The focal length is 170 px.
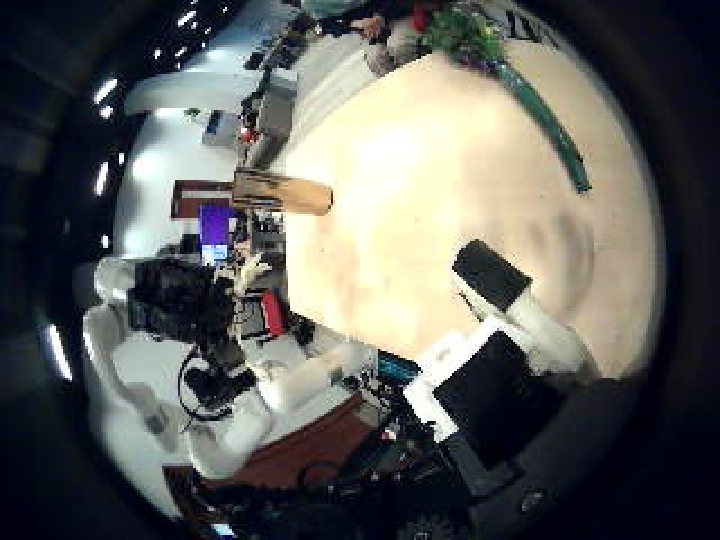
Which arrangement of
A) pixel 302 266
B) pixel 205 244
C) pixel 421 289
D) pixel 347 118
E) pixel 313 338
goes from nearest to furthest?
pixel 421 289
pixel 347 118
pixel 302 266
pixel 205 244
pixel 313 338

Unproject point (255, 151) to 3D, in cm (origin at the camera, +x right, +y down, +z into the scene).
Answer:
(-169.6, -194.2, 230.3)

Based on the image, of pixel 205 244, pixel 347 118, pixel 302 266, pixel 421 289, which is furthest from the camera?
pixel 205 244

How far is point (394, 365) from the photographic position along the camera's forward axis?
0.447 m

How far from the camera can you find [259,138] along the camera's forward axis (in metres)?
2.101

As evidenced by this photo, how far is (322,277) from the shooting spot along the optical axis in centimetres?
56.7

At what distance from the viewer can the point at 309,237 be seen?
610 millimetres

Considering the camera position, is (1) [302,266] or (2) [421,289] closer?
(2) [421,289]

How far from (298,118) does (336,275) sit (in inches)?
113.86

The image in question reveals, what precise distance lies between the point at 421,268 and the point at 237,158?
15.667 feet

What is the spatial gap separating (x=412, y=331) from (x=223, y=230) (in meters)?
2.118

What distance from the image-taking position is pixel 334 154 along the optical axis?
487 millimetres

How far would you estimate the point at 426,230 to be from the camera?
12.37 inches

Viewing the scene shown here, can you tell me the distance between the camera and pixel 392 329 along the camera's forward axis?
15.15 inches

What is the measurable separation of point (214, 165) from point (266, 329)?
3781 millimetres

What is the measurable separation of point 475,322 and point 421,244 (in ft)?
0.590

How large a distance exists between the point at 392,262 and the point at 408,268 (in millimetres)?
41

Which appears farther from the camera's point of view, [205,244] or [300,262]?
[205,244]

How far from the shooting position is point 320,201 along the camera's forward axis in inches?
18.72

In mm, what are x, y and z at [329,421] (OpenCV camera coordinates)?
(-220, 1357, 1142)

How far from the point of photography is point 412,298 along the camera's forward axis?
1.132 feet

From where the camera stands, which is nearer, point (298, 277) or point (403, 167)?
point (403, 167)

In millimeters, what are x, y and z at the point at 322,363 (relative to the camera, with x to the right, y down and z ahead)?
(-83, 252, 402)
